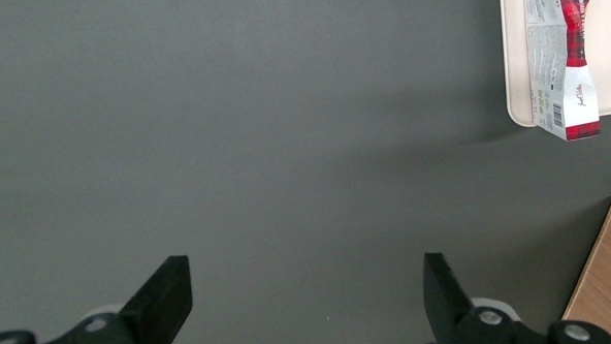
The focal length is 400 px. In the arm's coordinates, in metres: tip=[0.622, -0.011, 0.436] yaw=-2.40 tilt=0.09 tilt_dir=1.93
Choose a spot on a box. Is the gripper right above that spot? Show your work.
Box: at (563, 47)
Going straight down, the gripper lands at: (332, 91)
Error right in the image ≈ 0.276 m
Error up in the image ≈ 0.067 m
Image right, in the arm's axes = (cos(yaw), sin(yaw)) = (cos(-2.40), sin(-2.40)) = (-0.737, -0.675)
Image up, in the arm's axes = (-sin(yaw), cos(yaw)) = (0.675, -0.737)
Move = error right × image right + error up × image up = 0.276 × (-0.737, -0.675) + 0.067 × (0.675, -0.737) = (-0.158, -0.236) m
Goal = tip + move = (0.622, -0.011) + (-0.158, -0.236) = (0.464, -0.247) m
Length of the move = √((-0.158)² + (-0.236)²) = 0.284 m
Lined up (within 0.02 m)? 0.284 ≥ 0.02, so no
